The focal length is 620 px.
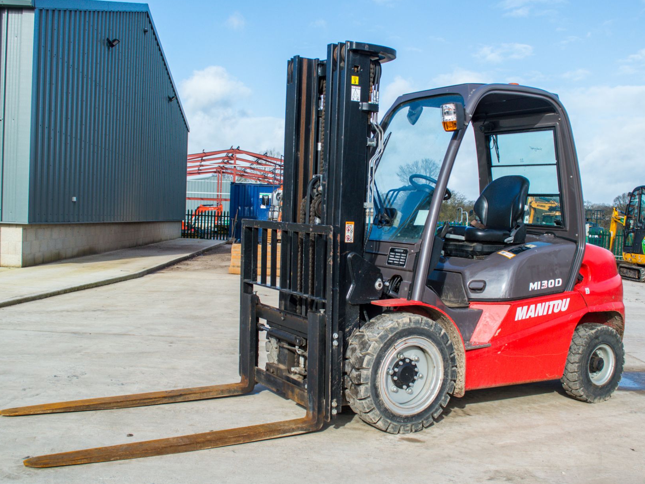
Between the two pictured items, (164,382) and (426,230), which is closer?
(426,230)

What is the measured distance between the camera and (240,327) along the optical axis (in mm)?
5396

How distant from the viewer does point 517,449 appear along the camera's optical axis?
4.46 metres

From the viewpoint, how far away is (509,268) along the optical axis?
522cm

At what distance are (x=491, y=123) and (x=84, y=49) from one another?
47.9ft

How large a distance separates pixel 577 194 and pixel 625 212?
707 inches

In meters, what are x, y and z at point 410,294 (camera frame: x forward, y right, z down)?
(4.67, 0.67, 0.40)

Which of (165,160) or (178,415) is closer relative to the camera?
(178,415)

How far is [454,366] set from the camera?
4739 millimetres

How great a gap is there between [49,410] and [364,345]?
2.45 metres

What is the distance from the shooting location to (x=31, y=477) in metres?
3.66

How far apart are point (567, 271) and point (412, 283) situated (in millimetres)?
1870

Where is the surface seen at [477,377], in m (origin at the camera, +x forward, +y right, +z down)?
(4.98, 1.25, 1.10)

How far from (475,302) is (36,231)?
12775mm

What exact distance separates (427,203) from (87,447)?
3.00 m

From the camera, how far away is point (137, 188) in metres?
24.2

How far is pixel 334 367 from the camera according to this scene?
4.48 meters

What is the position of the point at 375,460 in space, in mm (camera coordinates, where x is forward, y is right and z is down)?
(4096, 350, 1449)

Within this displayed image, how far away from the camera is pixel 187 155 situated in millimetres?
42331

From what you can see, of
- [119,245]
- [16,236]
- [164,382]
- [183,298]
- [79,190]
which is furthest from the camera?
[119,245]

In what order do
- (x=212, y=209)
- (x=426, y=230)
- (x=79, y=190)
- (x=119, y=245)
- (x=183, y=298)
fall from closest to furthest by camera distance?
(x=426, y=230) < (x=183, y=298) < (x=79, y=190) < (x=119, y=245) < (x=212, y=209)

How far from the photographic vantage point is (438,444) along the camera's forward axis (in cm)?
450

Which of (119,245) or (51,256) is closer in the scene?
(51,256)
